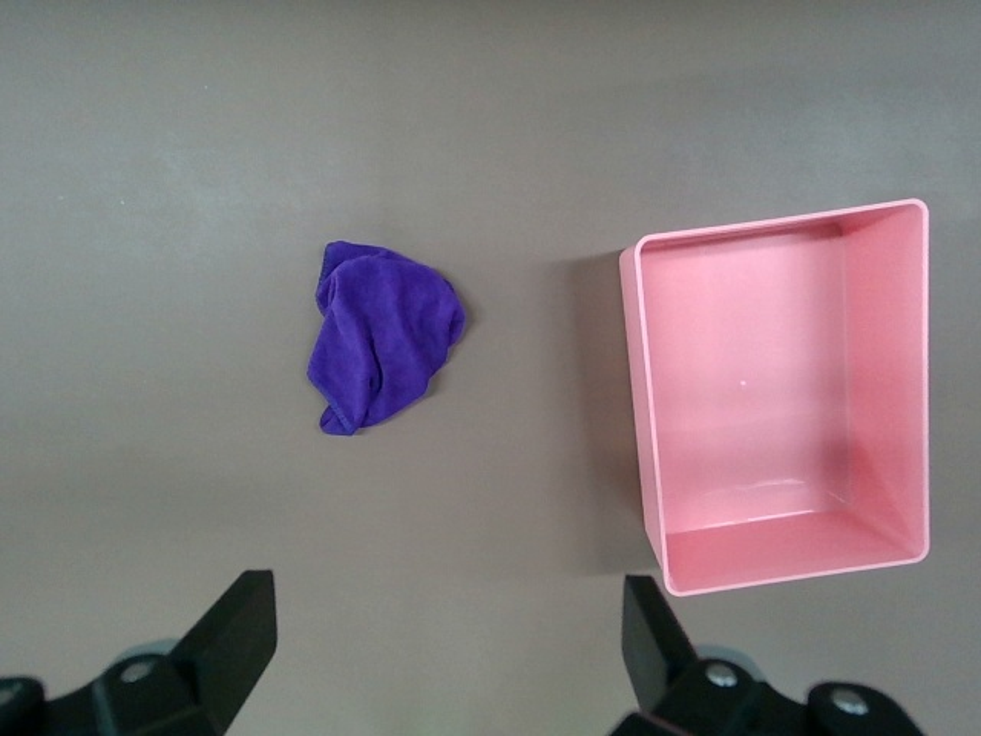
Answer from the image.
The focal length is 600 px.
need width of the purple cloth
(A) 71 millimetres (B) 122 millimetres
B
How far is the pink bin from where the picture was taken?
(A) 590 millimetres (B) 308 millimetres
A
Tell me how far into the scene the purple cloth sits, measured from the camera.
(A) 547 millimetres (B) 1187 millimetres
A
